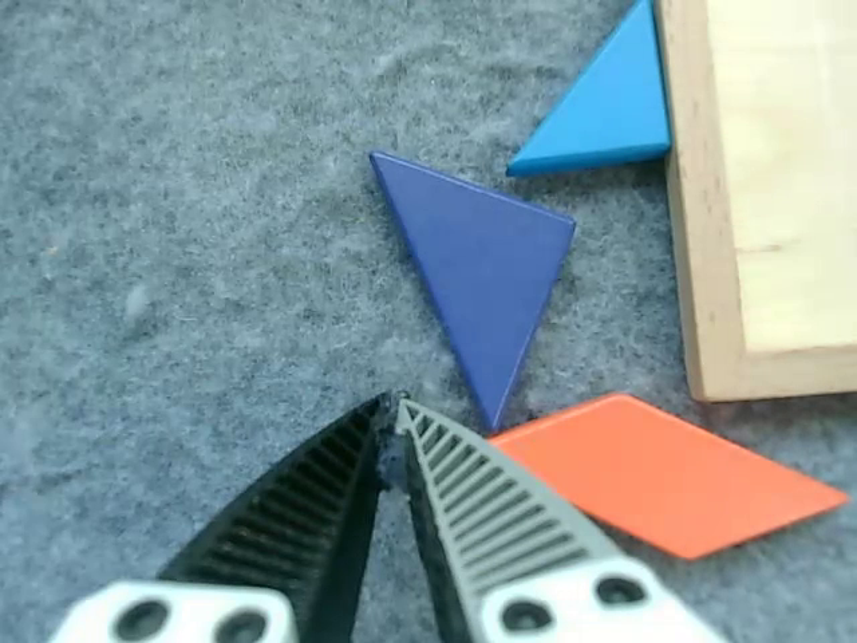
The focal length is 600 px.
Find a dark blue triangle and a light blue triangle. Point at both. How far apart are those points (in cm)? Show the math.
Dark blue triangle: pixel (481, 276), depth ≈ 12.6 cm
Light blue triangle: pixel (608, 109), depth ≈ 12.7 cm
Gap in the image plane ≈ 4.4 cm
Depth gap = 12.7 − 12.6 = 0.1 cm
Total distance = √(gap in the image plane² + depth gap²) = √(4.4² + 0.1²) = 4.4 cm
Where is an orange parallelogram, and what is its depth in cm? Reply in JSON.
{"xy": [656, 468], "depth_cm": 12.0}
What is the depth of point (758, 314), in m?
0.123
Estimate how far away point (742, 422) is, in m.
0.129
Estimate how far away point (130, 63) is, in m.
0.146
